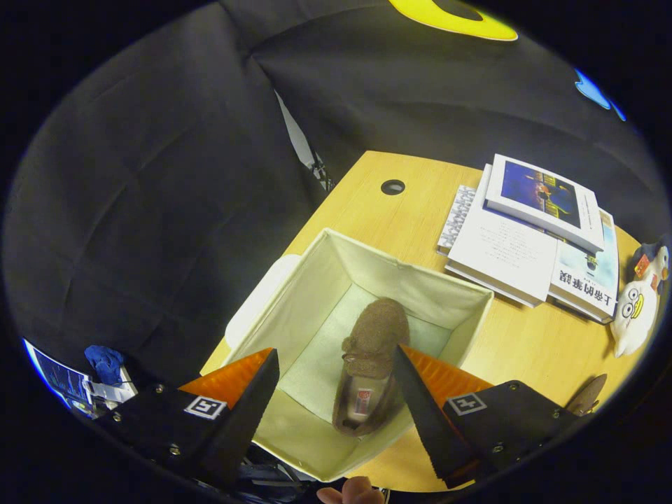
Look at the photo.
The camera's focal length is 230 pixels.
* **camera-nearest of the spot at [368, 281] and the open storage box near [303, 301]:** The open storage box near [303, 301].
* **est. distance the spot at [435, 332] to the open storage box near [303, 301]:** 196 millimeters.
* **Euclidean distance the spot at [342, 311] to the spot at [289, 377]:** 152 millimeters.
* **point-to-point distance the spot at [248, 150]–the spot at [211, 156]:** 134 millimeters.
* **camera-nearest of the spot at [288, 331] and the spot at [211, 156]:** The spot at [288, 331].
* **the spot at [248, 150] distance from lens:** 677 millimeters.
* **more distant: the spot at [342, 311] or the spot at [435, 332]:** The spot at [342, 311].
